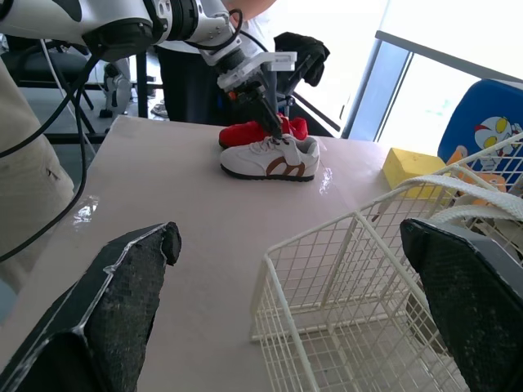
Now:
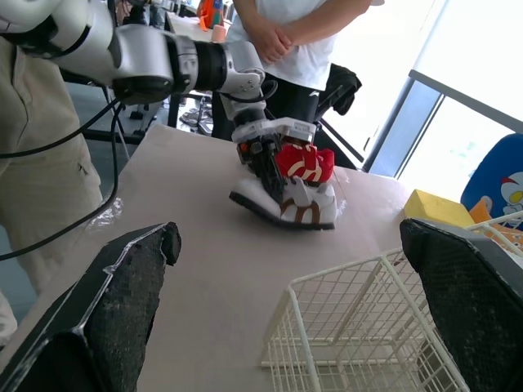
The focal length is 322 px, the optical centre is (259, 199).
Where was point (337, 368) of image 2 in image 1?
[327, 332]
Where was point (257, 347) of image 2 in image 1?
[249, 324]
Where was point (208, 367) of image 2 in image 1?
[201, 351]
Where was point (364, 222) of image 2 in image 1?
[344, 188]
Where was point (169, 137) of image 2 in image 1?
[136, 127]
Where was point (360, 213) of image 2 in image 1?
[340, 179]
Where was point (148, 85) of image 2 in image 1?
moved
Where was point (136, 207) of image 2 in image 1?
[108, 203]
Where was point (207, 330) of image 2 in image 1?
[195, 315]
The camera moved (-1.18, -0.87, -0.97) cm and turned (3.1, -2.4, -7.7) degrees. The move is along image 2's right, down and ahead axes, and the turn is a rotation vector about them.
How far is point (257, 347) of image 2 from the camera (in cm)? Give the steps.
Same point in image 1: (249, 324)
Lens distortion: small
With the camera's turn undone = (249, 324) rotated by (-3.1, 2.4, 7.7) degrees = (244, 343)
Disparity in x = 244 - 257 = -13 px
Pixels from centre = 244 - 259 = -15 px
Depth = (focal length · move right - pixels from centre · move ahead) / disparity = (322 · (-1.18) - (-15) · (-0.97)) / (-13) = (-379.96 - 14.55) / (-13) = -394.51 / (-13) = 30.3 cm
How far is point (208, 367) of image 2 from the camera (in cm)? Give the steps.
Same point in image 1: (201, 351)
Lens distortion: small
With the camera's turn undone = (201, 351) rotated by (-3.1, 2.4, 7.7) degrees = (192, 363)
Disparity in x = 192 - 208 = -16 px
Pixels from centre = 192 - 259 = -67 px
Depth = (focal length · move right - pixels from centre · move ahead) / disparity = (322 · (-1.18) - (-67) · (-0.97)) / (-16) = (-379.96 - 64.99) / (-16) = -444.95 / (-16) = 27.8 cm
